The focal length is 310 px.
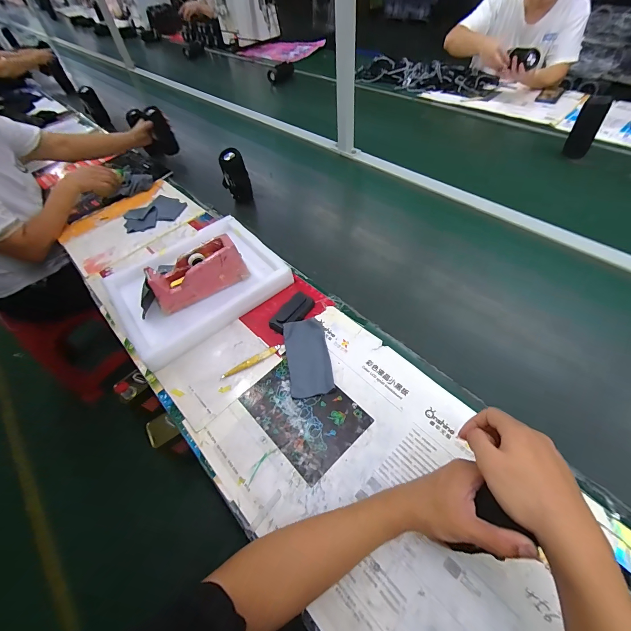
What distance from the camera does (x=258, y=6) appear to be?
204.1cm

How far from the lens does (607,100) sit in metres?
0.887

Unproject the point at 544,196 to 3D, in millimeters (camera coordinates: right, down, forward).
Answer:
(862, -449, 1171)

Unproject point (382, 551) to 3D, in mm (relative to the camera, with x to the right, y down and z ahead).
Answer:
(90, 319, 420)

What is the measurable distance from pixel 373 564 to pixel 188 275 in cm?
58.7

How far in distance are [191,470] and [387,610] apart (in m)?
1.020

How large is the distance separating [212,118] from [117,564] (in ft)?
5.547

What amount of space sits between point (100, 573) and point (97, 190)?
50.32 inches

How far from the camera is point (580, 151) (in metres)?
0.981

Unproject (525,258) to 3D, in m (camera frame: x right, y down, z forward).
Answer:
(0.554, -0.151, 0.821)

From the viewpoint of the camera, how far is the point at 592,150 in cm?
103.7

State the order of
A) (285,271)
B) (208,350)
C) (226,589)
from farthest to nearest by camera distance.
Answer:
1. (285,271)
2. (208,350)
3. (226,589)

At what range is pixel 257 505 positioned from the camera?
1.533 ft

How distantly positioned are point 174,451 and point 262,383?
0.890 metres

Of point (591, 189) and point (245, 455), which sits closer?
point (245, 455)

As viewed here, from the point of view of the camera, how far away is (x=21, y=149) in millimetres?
1038

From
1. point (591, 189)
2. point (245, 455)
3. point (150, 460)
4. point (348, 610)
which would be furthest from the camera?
point (150, 460)

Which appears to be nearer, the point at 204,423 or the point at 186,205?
the point at 204,423

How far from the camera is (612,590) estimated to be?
249mm

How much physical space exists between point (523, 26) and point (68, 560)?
9.079 ft

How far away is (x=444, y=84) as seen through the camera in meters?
1.378

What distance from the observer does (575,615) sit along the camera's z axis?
0.258m

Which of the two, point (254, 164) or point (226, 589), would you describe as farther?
point (254, 164)
